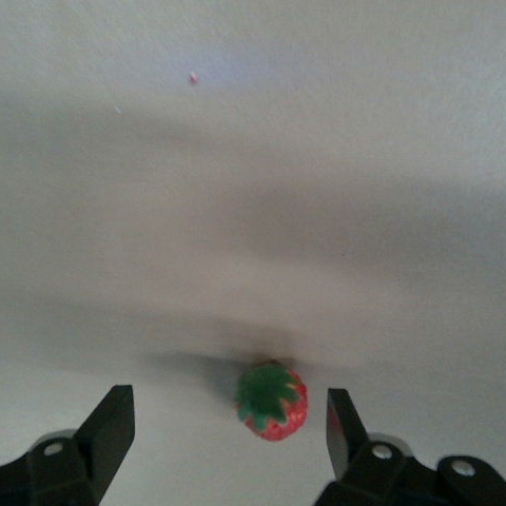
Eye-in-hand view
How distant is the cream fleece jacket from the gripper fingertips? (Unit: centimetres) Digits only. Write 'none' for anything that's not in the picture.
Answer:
none
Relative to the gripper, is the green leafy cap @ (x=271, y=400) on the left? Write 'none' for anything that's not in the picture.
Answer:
No.
